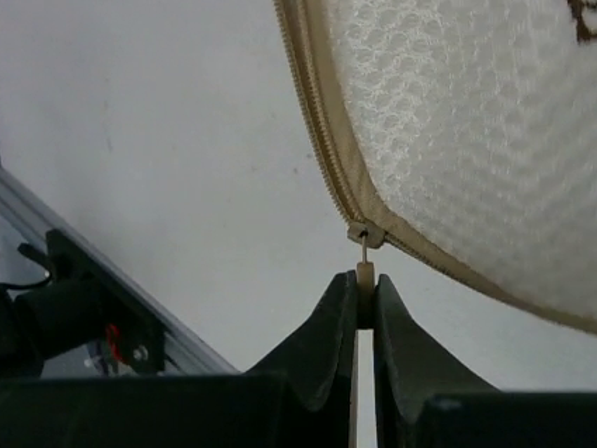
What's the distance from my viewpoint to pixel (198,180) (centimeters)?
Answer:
38.4 centimeters, roughly.
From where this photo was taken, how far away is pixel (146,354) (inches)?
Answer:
I'd estimate 19.5 inches.
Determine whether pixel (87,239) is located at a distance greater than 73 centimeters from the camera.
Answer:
no
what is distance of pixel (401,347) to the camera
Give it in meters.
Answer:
It's roughly 0.089 meters from the lens.
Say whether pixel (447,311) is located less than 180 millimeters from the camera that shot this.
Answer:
no
